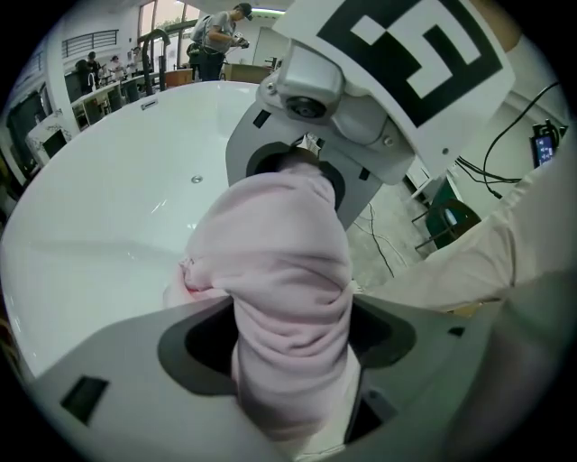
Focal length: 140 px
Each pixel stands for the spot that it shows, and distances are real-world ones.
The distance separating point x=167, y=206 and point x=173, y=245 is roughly 246 millimeters.
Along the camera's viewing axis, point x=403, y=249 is 1003 millimeters out.
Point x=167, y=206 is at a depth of 565 millimeters.
